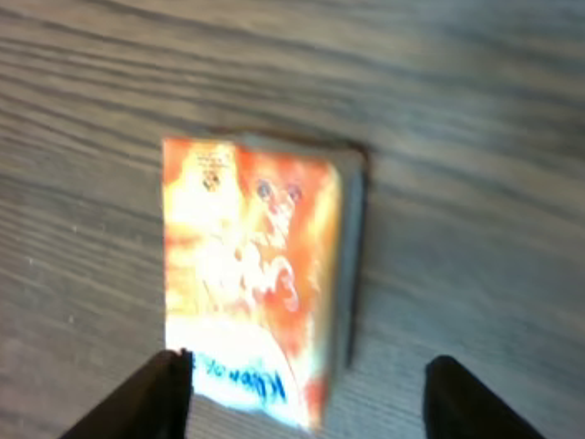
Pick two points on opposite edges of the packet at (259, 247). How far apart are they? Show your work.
Actual size ≈ 7.5 cm
Edge pixels: (252, 410), (265, 137)
Size in the image = √((265 - 252)² + (410 - 137)²) = 273 px
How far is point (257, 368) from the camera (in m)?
0.14
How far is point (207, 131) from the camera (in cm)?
16.7
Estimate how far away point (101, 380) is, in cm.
20.5
